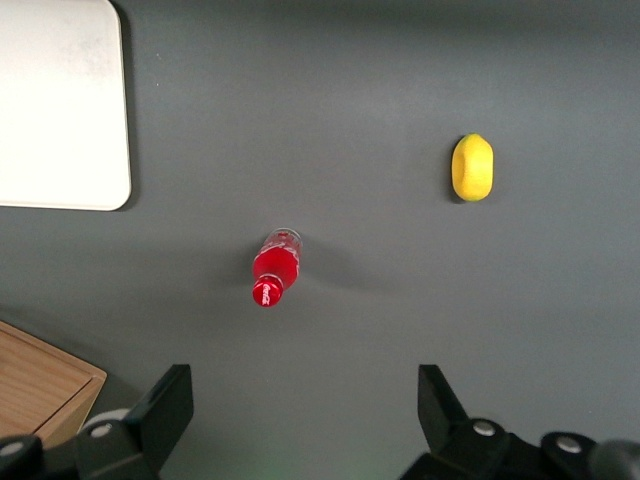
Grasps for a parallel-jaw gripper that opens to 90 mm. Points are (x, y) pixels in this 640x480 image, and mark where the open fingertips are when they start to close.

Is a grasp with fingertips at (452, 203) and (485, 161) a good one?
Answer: No

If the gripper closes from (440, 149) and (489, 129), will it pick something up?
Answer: No

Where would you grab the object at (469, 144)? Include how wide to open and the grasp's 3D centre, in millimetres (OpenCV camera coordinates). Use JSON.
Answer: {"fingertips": [[440, 172], [499, 169]], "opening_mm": 78, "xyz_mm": [191, -92, 506]}

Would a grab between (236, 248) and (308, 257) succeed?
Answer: No

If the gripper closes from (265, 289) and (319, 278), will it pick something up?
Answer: No

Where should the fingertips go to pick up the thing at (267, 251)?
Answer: [[234, 277], [305, 284]]

